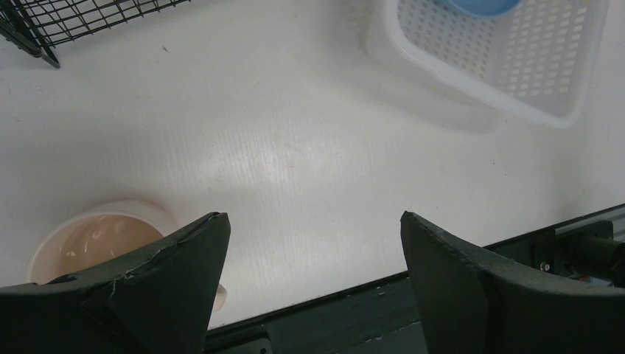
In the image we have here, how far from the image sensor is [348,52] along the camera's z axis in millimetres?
354

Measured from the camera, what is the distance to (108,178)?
0.279 meters

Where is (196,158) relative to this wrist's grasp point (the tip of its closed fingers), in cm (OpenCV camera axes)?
(-11.3, -4.0, 15.4)

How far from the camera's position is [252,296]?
0.330m

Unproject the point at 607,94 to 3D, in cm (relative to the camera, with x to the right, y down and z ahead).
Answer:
(48.4, -14.4, 52.6)

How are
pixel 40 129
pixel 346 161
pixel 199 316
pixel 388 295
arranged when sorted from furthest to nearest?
pixel 388 295 > pixel 346 161 > pixel 40 129 > pixel 199 316

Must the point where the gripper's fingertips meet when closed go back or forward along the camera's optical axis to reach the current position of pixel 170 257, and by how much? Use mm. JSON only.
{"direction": "back", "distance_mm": 58}

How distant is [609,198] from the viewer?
541mm

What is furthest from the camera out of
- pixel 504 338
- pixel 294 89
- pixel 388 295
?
pixel 388 295

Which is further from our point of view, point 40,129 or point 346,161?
point 346,161

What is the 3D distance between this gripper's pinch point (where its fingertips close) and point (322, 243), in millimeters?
212

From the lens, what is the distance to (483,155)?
0.433 meters

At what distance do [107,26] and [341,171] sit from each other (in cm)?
25.4

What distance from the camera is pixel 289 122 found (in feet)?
1.096

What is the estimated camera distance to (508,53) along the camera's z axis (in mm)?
416

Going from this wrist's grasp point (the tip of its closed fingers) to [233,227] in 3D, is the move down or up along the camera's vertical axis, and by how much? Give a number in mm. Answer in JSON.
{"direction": "down", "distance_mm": 28}

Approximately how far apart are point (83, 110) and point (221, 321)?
0.232m

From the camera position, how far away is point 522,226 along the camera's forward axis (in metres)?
0.468

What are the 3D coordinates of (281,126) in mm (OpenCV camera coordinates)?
(-36, -56, 331)

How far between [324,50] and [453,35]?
0.597ft

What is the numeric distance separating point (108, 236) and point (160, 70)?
0.507ft

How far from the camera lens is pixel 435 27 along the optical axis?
393 mm

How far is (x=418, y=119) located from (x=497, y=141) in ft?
0.453

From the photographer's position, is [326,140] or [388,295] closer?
[326,140]

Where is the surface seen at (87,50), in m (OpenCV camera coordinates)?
(-0.195, -0.111, 0.268)

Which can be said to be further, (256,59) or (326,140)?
(326,140)

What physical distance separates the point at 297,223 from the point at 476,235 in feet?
0.849
